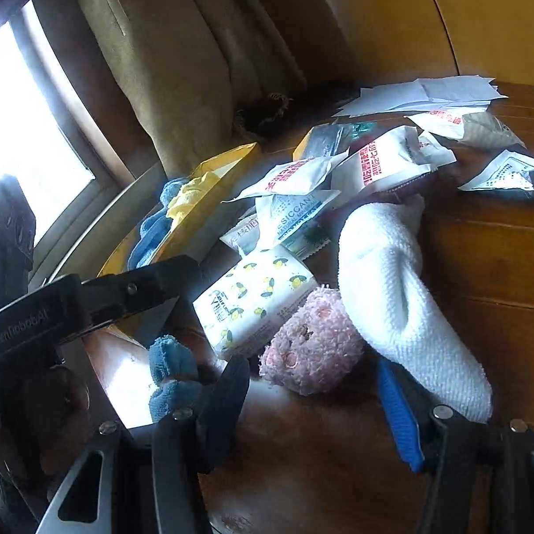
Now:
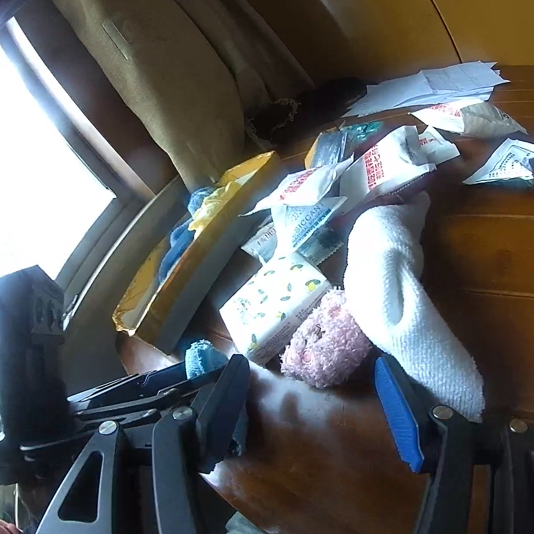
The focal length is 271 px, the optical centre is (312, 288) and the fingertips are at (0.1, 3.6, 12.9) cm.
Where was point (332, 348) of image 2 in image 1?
[321, 351]
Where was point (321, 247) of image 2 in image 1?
[306, 243]
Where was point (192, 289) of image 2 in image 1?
[165, 281]
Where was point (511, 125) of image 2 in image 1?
[510, 137]
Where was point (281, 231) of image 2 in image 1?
[265, 223]
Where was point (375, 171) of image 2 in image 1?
[372, 167]
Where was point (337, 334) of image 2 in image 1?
[326, 336]
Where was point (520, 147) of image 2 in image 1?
[517, 159]
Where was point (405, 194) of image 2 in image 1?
[402, 193]
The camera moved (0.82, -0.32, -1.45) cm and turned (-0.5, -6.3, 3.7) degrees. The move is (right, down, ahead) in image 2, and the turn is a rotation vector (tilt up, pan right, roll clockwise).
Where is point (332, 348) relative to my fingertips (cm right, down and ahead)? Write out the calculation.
In image 1: (321, 351)
Lens distortion: small
With the camera's turn undone = (321, 351) rotated by (0.5, 6.3, -3.7) degrees = (355, 347)
Disparity in x = 355 - 332 = 23 px
Pixels from centre = 355 - 312 = 43 px
Depth = (focal length × move right - pixels from centre × move ahead) / disparity = (271 × 0.82 - 43 × (-1.45)) / 23 = (222.22 - (-62.35)) / 23 = 284.57 / 23 = 12.4 cm
Right of the camera = (x - centre x) × depth / focal length = (332 - 312) × 12.4 / 271 = 0.9 cm
Down from the camera = (y - centre y) × depth / focal length = (348 - 288) × 12.4 / 271 = 2.7 cm
From the fingertips = (right, down, depth) - fingertips = (0.9, 2.7, 12.4) - (0.1, 3.6, 12.9) = (0.8, -0.9, -0.5) cm
Would the fingertips close on that exact spot? maybe
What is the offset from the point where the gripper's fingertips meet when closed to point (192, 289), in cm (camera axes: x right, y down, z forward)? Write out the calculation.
In image 1: (165, 281)
Lens distortion: too large to triangulate
Depth ≈ 25.1 cm
Right of the camera ≈ -12.0 cm
Down from the camera ≈ 0.1 cm
From the fingertips = (right, down, depth) - fingertips = (-12.0, 0.1, 25.1) - (0.1, 3.6, 12.9) = (-12.1, -3.5, 12.2) cm
Would the fingertips close on that exact spot? no
